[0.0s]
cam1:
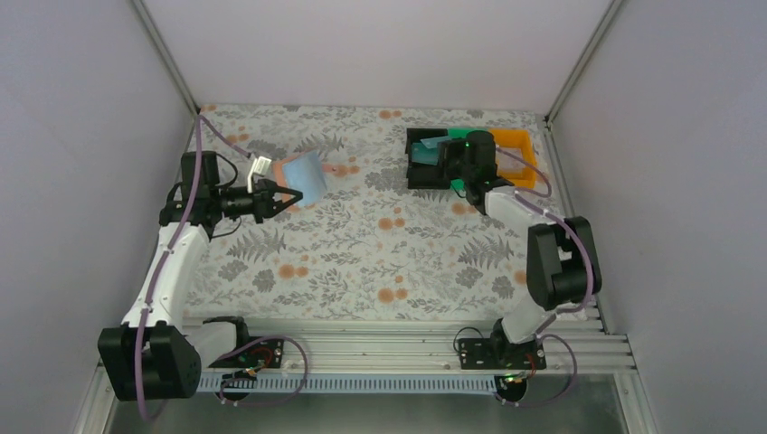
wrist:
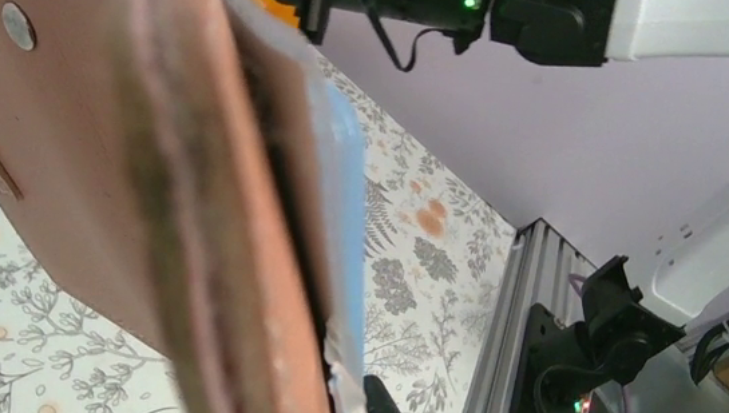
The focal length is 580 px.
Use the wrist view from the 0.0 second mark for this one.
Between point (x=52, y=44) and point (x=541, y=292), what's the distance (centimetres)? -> 72.6
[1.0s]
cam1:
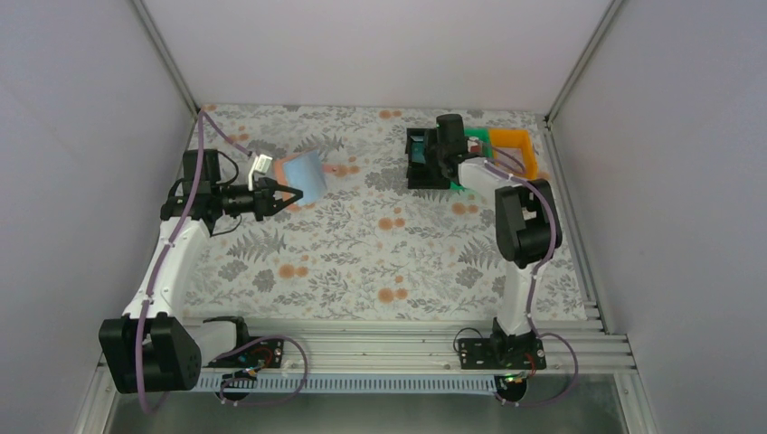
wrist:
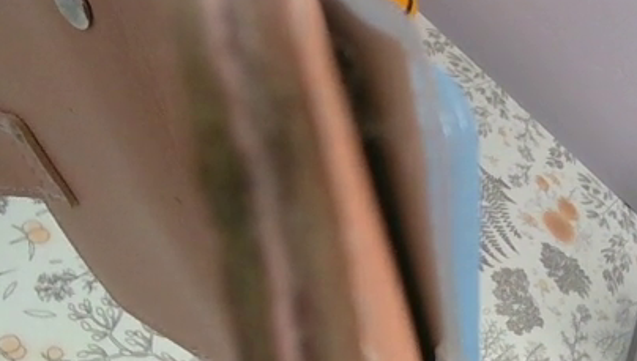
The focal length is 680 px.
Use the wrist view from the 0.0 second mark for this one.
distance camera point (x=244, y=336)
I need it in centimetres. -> 5.4
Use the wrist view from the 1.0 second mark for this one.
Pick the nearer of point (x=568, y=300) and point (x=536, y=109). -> point (x=568, y=300)
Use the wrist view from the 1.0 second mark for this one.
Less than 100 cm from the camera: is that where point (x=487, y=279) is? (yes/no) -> Yes
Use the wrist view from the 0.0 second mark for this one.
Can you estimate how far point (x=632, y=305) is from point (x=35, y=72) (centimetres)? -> 54.2
